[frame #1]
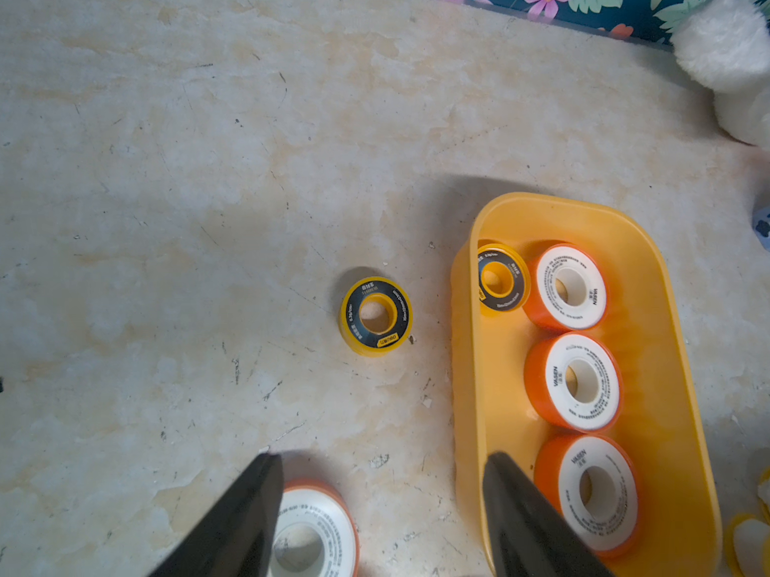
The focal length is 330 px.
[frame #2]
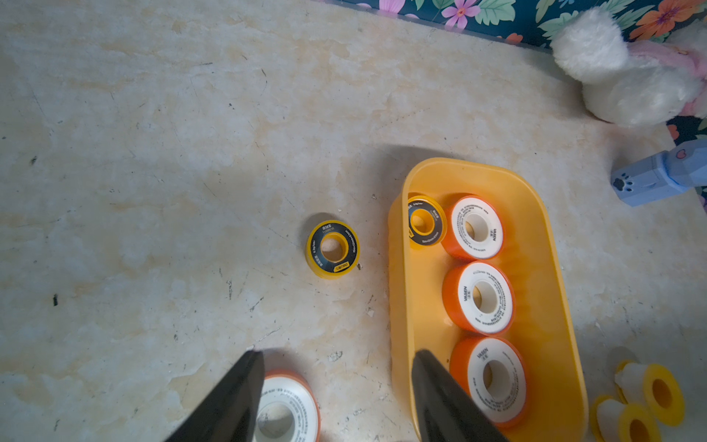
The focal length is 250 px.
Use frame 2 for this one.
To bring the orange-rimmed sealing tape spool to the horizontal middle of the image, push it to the left.
